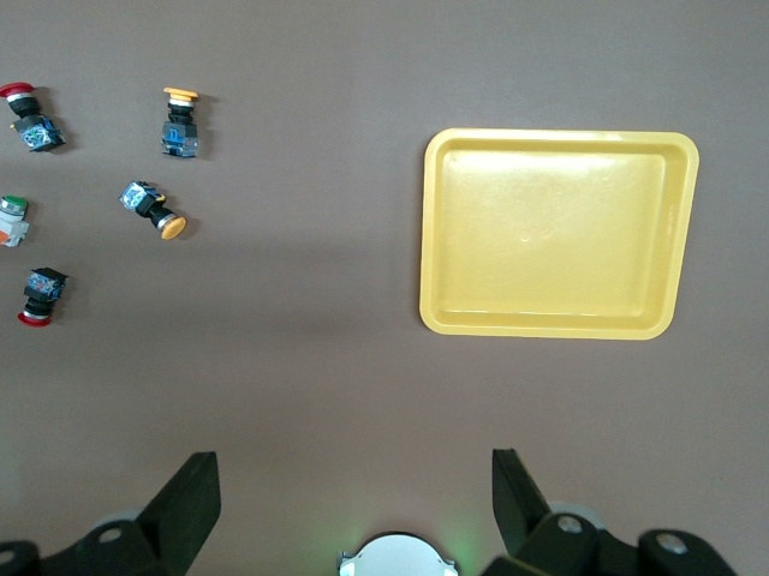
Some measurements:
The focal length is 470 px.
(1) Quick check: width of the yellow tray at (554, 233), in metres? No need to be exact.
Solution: 0.33 metres
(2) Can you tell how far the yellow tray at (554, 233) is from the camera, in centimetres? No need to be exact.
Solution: 61 centimetres
